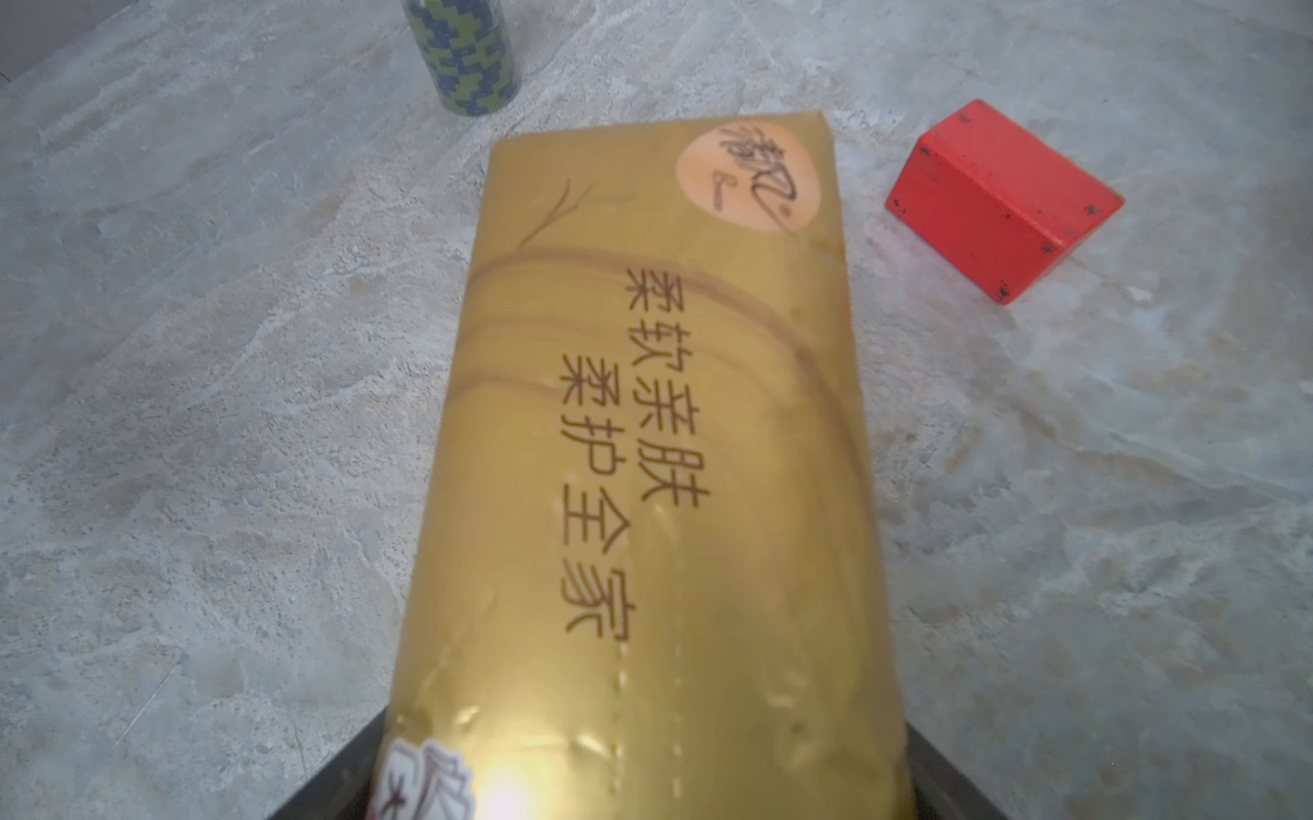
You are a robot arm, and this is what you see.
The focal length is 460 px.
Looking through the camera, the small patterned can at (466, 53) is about 20.7 cm away.
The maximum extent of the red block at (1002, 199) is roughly 5.8 cm.
